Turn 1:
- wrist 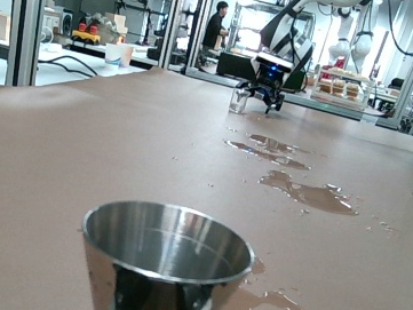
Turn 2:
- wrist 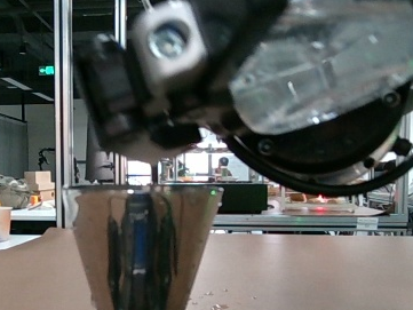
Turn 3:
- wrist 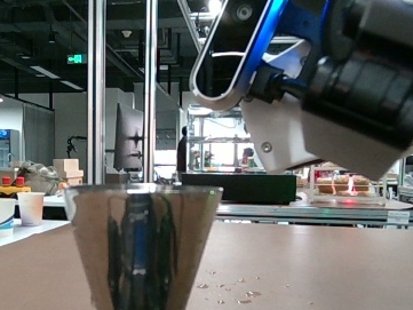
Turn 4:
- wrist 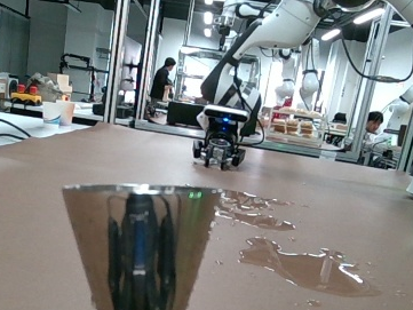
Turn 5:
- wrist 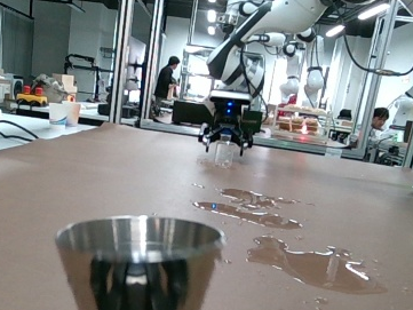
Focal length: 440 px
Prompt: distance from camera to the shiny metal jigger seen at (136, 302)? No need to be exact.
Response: 10 centimetres.

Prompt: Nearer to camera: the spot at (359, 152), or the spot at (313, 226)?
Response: The spot at (313, 226).

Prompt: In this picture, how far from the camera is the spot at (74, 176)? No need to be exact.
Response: 73 centimetres.

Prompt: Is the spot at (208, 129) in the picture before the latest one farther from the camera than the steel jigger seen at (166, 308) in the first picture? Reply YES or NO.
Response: YES.

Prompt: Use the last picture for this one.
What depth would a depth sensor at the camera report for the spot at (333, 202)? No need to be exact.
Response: 87 centimetres.

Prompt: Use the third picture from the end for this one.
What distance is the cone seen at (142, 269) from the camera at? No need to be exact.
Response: 10 centimetres.

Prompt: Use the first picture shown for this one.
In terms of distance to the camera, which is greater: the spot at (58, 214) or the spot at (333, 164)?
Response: The spot at (333, 164).

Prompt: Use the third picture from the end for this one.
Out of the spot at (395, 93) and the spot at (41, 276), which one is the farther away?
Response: The spot at (41, 276).

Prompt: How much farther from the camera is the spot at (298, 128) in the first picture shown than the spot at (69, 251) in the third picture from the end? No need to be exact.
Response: 49 centimetres.

